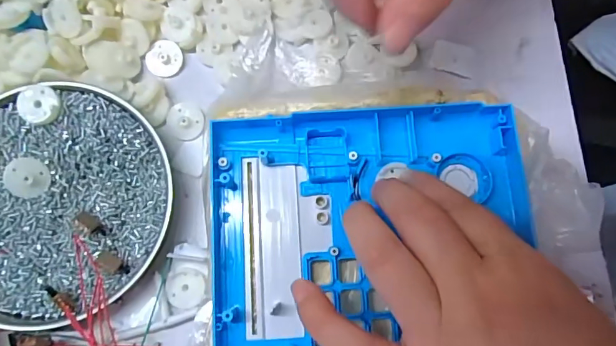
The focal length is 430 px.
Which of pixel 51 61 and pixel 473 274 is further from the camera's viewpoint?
pixel 51 61

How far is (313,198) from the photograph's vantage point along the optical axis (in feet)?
0.775

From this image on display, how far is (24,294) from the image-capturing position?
0.243 metres

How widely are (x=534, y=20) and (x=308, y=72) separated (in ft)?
0.507

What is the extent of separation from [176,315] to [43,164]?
4.67 inches

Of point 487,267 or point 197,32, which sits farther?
point 197,32

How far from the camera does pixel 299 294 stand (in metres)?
0.177

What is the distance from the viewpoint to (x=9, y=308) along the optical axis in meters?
0.239

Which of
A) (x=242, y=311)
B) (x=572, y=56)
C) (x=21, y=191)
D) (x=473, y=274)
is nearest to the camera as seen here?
(x=473, y=274)

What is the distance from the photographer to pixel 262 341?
0.218 meters

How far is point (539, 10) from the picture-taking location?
28.3 cm

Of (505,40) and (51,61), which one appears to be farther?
(505,40)

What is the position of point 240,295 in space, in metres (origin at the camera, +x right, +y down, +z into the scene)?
(-0.035, 0.064, 0.225)

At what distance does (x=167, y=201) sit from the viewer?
0.256m

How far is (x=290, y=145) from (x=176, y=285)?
10.4 cm

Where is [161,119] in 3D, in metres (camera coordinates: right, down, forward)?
(-0.092, -0.034, 0.271)

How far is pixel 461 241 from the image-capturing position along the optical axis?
0.171 meters

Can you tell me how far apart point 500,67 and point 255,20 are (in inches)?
6.44

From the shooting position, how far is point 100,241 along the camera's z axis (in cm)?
25.2

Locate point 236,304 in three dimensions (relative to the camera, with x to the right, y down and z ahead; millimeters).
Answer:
(-37, 68, 223)

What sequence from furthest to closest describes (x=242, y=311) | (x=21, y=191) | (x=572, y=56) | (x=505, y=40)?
1. (x=572, y=56)
2. (x=505, y=40)
3. (x=21, y=191)
4. (x=242, y=311)

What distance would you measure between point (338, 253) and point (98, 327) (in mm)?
143

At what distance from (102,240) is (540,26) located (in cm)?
30.8
